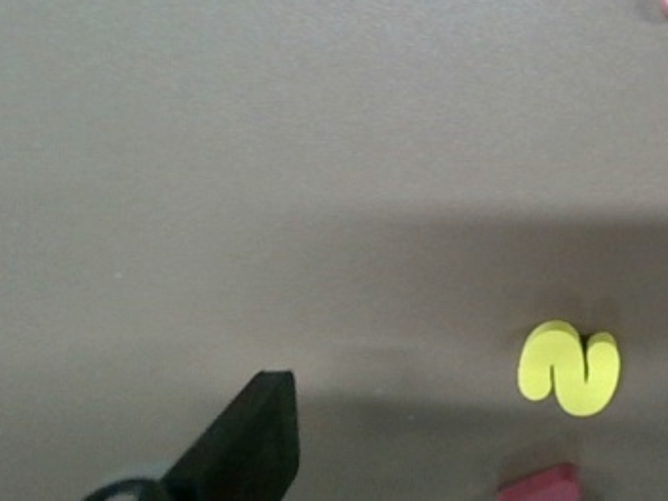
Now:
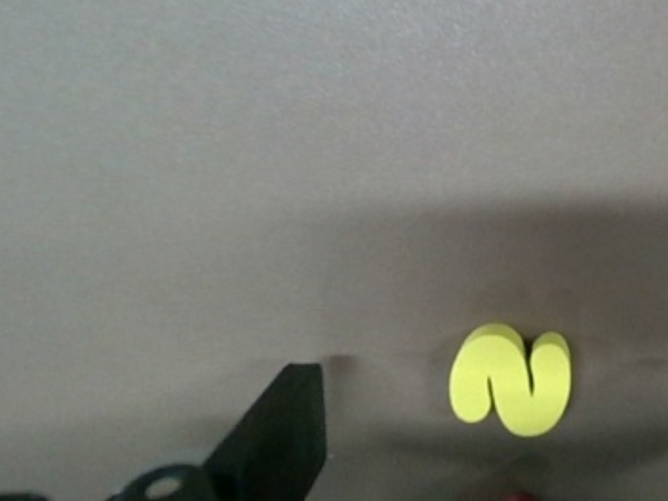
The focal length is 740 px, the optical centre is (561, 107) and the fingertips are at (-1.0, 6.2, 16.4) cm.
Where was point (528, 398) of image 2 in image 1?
[583, 385]
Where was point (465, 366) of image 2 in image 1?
[532, 354]
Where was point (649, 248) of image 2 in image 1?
out of view
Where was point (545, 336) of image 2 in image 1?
[598, 334]
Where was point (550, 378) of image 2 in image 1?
[602, 369]
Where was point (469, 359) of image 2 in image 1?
[535, 348]
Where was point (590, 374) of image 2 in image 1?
[633, 369]
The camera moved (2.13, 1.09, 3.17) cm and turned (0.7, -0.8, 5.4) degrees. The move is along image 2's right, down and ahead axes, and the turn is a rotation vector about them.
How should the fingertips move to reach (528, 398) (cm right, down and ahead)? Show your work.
Same point in image 1: (583, 385)
Lens distortion: small
Without the rotation = (583, 385) rotated by (-0.7, 0.8, -5.4) degrees = (620, 392)
Shift in x = 620 - 528 = 92 px
Pixels from centre = 620 - 561 = 59 px
Depth = (focal length * move right - pixels from centre * move ahead) / shift = (740 * 2.13 - 59 * 3.17) / 92 = (1576.2 - 187.03) / 92 = 1389.17 / 92 = 15.1 cm
Right of the camera = (x - centre x) * depth / focal length = (528 - 561) * 15.1 / 740 = -0.7 cm
Down from the camera = (y - centre y) * depth / focal length = (398 - 107) * 15.1 / 740 = 5.9 cm
Offset = (right, down, depth) - fingertips = (-0.7, 5.9, 15.1) - (-1.0, 6.2, 16.4) = (0.3, -0.3, -1.3) cm
Between the fingers? yes
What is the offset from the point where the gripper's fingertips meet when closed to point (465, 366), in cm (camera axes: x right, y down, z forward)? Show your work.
Same point in image 1: (532, 354)
Lens distortion: small
Without the rotation = (532, 354) rotated by (-0.7, 0.8, -5.4) degrees = (566, 365)
Shift in x = 566 - 465 = 101 px
Pixels from centre = 566 - 561 = 5 px
Depth = (focal length * move right - pixels from centre * move ahead) / shift = (740 * 2.13 - 5 * 3.17) / 101 = (1576.2 - 15.85) / 101 = 1560.35 / 101 = 15.4 cm
Right of the camera = (x - centre x) * depth / focal length = (465 - 561) * 15.4 / 740 = -2.0 cm
Down from the camera = (y - centre y) * depth / focal length = (366 - 107) * 15.4 / 740 = 5.4 cm
Offset = (right, down, depth) - fingertips = (-2.0, 5.4, 15.4) - (-1.0, 6.2, 16.4) = (-1.0, -0.8, -1.0) cm
Between the fingers? yes
